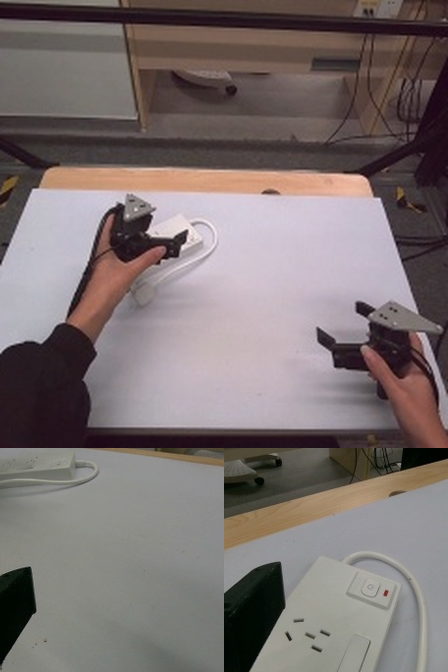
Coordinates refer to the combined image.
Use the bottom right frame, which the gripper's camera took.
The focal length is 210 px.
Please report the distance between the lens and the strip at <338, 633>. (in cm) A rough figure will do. 16 centimeters
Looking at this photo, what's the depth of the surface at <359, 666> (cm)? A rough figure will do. 14 centimeters
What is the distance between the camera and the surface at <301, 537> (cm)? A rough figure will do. 27 centimeters
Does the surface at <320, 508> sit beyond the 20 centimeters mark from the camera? Yes
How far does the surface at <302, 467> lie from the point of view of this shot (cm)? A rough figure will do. 182 centimeters
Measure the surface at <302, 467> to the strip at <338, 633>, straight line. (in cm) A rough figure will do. 189 centimeters
